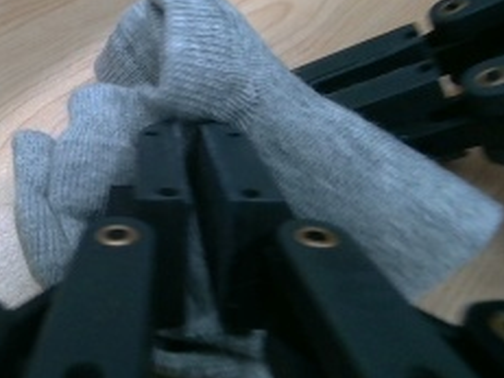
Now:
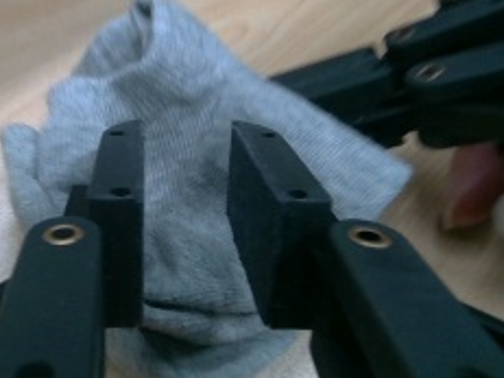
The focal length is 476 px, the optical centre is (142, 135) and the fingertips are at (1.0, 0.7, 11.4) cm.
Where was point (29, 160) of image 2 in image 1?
[41, 175]
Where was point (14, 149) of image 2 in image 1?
[26, 161]
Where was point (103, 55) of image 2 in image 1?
[126, 50]
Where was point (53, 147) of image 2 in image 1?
[70, 164]
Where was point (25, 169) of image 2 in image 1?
[35, 186]
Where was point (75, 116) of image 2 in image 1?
[98, 130]
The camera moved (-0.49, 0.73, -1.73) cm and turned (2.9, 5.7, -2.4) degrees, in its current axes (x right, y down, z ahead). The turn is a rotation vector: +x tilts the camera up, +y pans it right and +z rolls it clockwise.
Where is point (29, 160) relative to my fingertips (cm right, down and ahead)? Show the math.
Match in image 1: (41, 175)
Lens distortion: small
Corrected for the turn = (41, 175) rotated by (-2.9, -5.7, 2.4) degrees = (-13, 195)
Disparity in x = -13 - 29 = -42 px
Pixels from centre = -13 - 142 = -155 px
Depth = (focal length × move right - pixels from centre × move ahead) / disparity = (476 × (-0.49) - (-155) × (-1.73)) / (-42) = (-233.24 - 268.15) / (-42) = -501.39 / (-42) = 11.9 cm
Right of the camera = (x - centre x) × depth / focal length = (29 - 142) × 11.9 / 476 = -2.8 cm
Down from the camera = (y - centre y) × depth / focal length = (160 - 135) × 11.9 / 476 = 0.6 cm
From the fingertips = (right, down, depth) - fingertips = (-2.8, 0.6, 11.9) - (1.0, 0.7, 11.4) = (-3.8, -0.1, 0.5) cm
Between the fingers? maybe
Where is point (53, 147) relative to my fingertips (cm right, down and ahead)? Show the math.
Match in image 1: (70, 164)
Lens distortion: small
Corrected for the turn = (70, 164) rotated by (-2.9, -5.7, 2.4) degrees = (19, 185)
Disparity in y = 185 - 147 = 38 px
Pixels from centre = 185 - 135 = 50 px
Depth = (focal length × move down - pixels from centre × move ahead) / disparity = (476 × 0.73 - 50 × (-1.73)) / 38 = (347.48 - (-86.5)) / 38 = 433.98 / 38 = 11.4 cm
Right of the camera = (x - centre x) × depth / focal length = (53 - 142) × 11.4 / 476 = -2.1 cm
Down from the camera = (y - centre y) × depth / focal length = (147 - 135) × 11.4 / 476 = 0.3 cm
From the fingertips = (right, down, depth) - fingertips = (-2.1, 0.3, 11.4) - (1.0, 0.7, 11.4) = (-3.1, -0.4, 0.0) cm
Between the fingers? maybe
